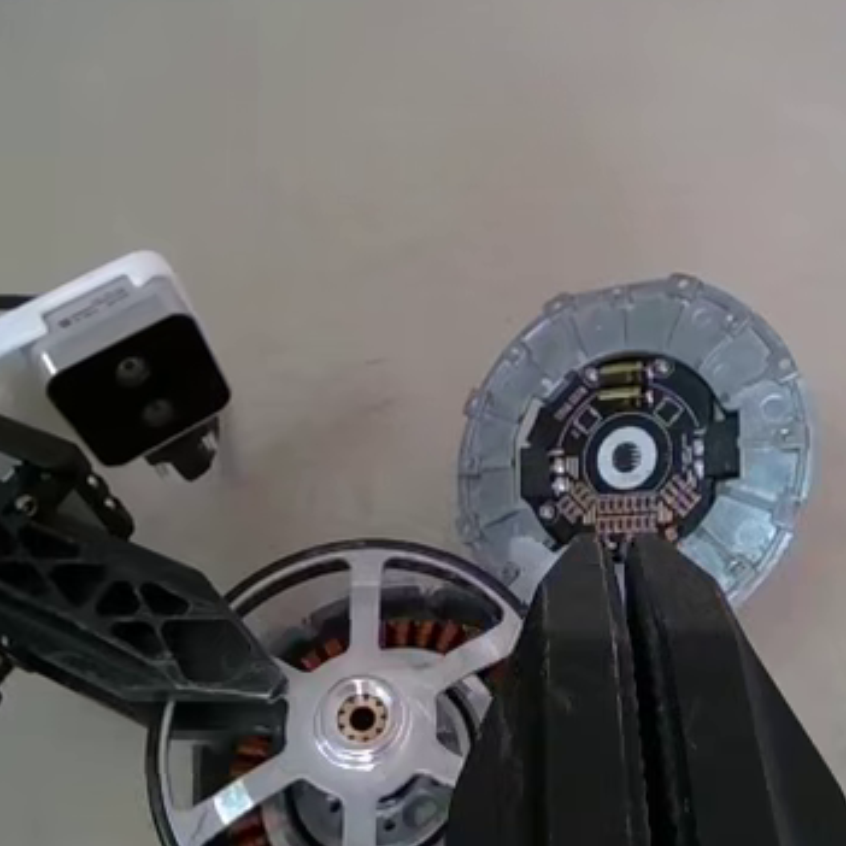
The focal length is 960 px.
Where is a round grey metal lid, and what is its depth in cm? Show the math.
Pixel: (680, 324)
Endpoints: (467, 431), (811, 443)
Apparent size = √((811 - 467)² + (443 - 431)²) = 344 px
Actual size ≈ 8.6 cm
Depth = focal length · actual size / apparent size = 960 · 8.6 / 344 = 24.0 cm
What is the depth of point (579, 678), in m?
0.073
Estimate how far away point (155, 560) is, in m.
0.190
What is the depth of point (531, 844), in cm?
6.4
